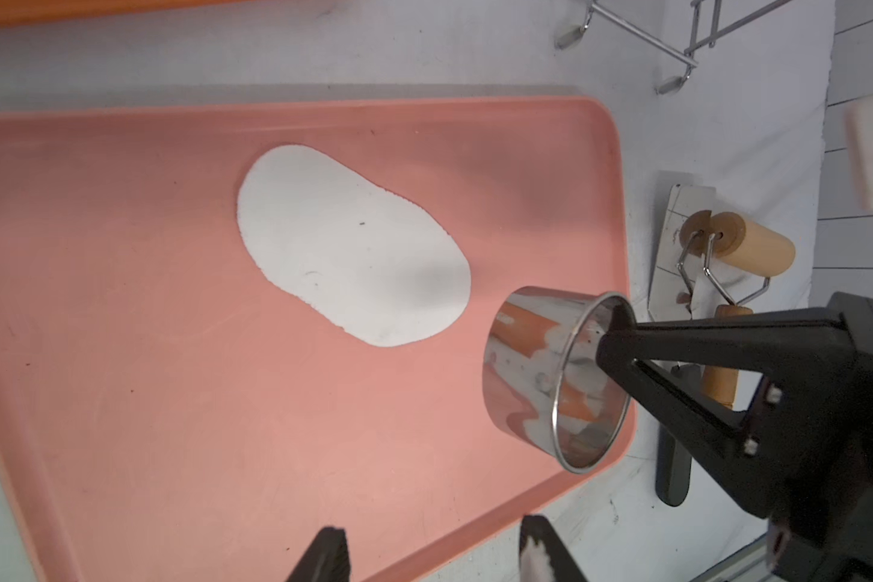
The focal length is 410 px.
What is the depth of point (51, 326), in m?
0.176
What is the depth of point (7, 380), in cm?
17.2
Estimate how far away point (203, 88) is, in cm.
19.4
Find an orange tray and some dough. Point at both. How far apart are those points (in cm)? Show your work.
Orange tray: pixel (197, 425), depth ~ 20.6 cm
Dough: pixel (341, 242), depth ~ 22.9 cm
Gap across the image ~ 11.4 cm
Depth gap = 22.9 - 20.6 = 2.3 cm
Distance = sqrt(gap across the image**2 + depth gap**2) = sqrt(11.4**2 + 2.3**2) = 11.6 cm
